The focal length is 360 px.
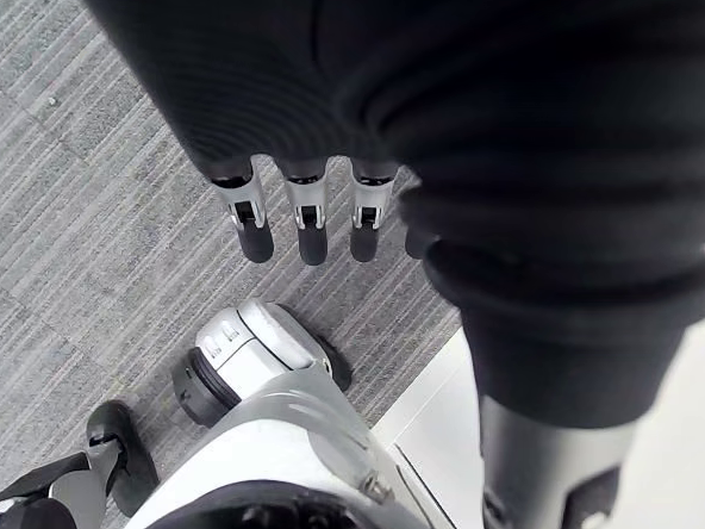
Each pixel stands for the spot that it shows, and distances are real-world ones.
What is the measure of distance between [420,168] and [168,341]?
1.851ft

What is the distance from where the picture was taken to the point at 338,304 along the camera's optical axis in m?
0.55

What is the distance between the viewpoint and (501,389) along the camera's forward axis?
0.07 metres

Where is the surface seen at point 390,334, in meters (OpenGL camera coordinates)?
(0.060, -0.109, -0.558)

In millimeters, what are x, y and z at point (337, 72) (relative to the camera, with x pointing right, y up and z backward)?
(-2, 31, -60)

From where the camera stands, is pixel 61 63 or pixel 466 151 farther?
pixel 61 63

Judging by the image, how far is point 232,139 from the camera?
0.09m

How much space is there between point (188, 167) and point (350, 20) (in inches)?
21.40

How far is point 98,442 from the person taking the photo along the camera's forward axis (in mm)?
496

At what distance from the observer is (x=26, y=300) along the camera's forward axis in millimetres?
518

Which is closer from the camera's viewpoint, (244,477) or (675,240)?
(675,240)

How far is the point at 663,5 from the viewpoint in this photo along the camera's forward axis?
0.04 m

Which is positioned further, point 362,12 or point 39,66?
point 39,66

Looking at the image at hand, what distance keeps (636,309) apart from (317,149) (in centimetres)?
7.1

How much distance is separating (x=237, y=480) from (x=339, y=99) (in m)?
0.09

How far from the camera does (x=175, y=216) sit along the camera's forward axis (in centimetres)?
53.0

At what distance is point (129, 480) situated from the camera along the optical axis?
19.87 inches

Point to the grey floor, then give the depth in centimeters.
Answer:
(74, 223), 52.0 centimeters
